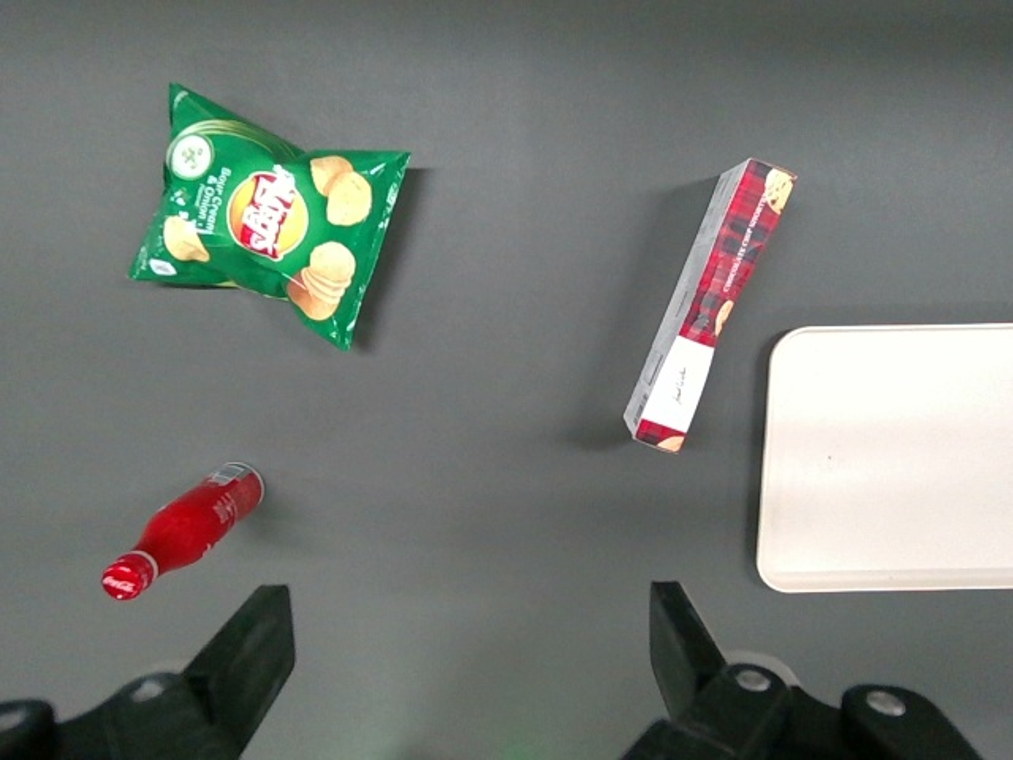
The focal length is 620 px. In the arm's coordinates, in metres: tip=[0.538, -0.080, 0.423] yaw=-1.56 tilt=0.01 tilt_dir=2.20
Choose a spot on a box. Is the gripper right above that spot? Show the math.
Box: pixel (751, 193)
Going straight down, the gripper lands at: (499, 366)
Gap right in the image ≈ 0.195 m
Gap up in the image ≈ 0.144 m
Image right, in the arm's axes = (cos(yaw), sin(yaw)) = (cos(-1.56), sin(-1.56)) = (0.011, -1.000)
Image up, in the arm's axes = (-sin(yaw), cos(yaw)) = (1.000, 0.011)
Move = gap right × image right + gap up × image up = 0.195 × (0.011, -1.000) + 0.144 × (1.000, 0.011) = (0.146, -0.193) m
Goal = tip + move = (0.538, -0.080) + (0.146, -0.193) = (0.684, -0.273) m
Length of the move = √(0.146² + (-0.193)²) = 0.242 m
Lined up (within 0.02 m)? 0.242 ≥ 0.02, so no
